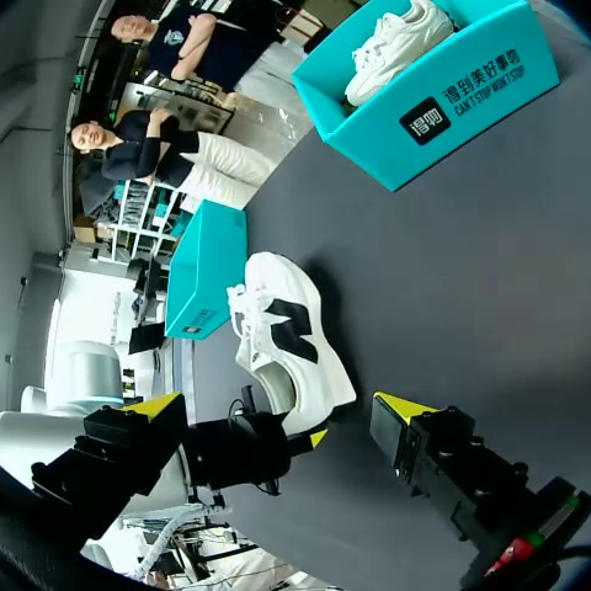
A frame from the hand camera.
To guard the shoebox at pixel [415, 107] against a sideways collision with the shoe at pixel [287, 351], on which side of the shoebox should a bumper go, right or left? left
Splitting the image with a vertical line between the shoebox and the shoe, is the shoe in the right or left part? left
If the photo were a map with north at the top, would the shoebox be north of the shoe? yes
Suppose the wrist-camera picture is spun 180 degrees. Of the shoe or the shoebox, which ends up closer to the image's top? the shoe
